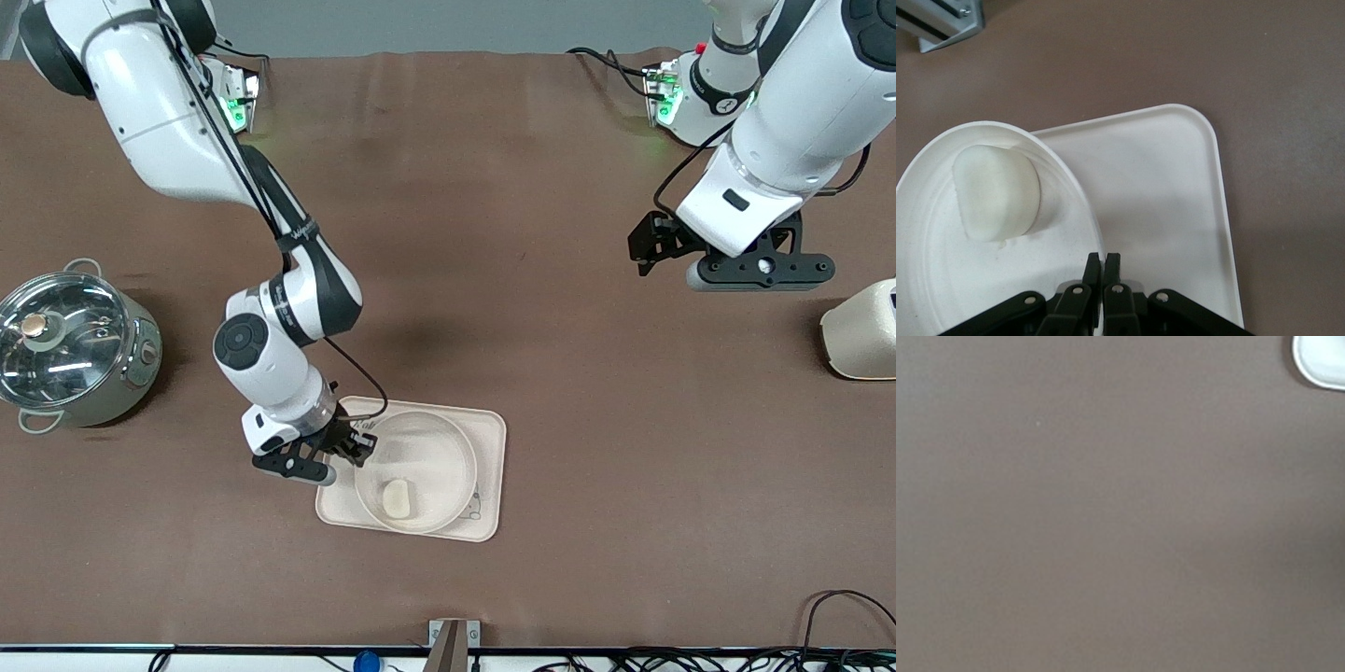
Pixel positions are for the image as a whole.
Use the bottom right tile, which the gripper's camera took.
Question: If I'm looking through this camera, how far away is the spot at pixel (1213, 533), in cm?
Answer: 57 cm

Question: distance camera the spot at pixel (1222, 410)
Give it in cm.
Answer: 55 cm

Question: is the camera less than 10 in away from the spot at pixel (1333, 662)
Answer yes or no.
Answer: No

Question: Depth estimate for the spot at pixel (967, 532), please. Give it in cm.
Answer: 56 cm

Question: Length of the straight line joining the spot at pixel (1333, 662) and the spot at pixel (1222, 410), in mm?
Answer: 247 mm

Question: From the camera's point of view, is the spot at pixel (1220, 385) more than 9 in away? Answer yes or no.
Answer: Yes

